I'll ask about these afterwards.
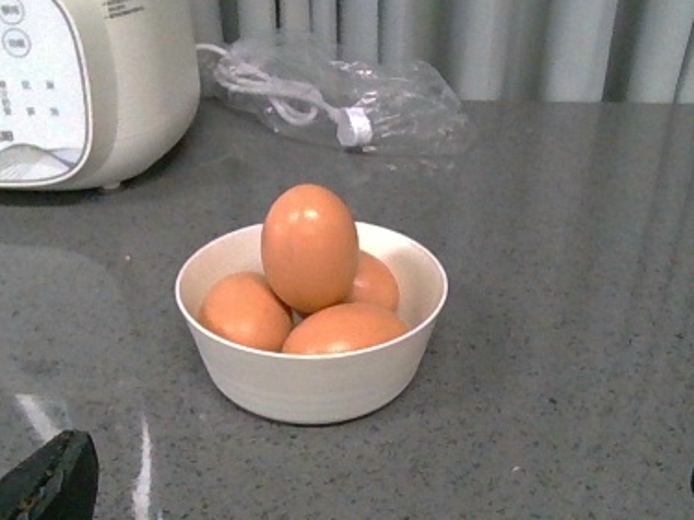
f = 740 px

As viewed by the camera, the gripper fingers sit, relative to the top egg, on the right.
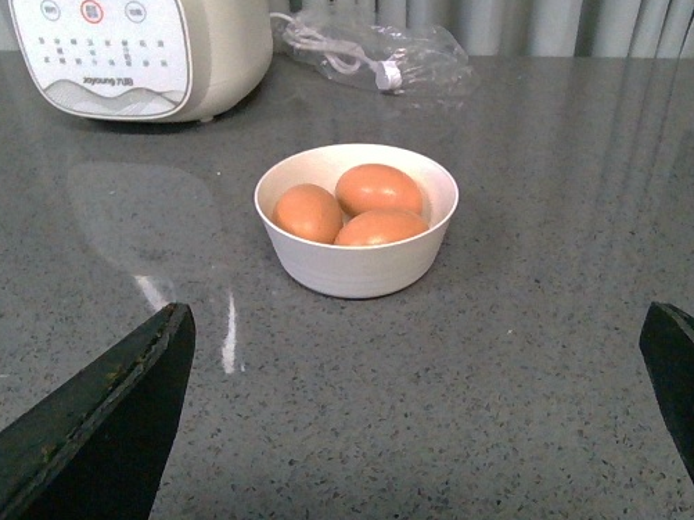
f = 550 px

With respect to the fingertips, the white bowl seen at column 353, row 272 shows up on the left side of the frame.
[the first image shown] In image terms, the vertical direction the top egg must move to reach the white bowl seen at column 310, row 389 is down.
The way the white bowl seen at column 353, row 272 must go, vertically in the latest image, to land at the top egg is up.
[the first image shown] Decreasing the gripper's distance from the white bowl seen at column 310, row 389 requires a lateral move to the left.
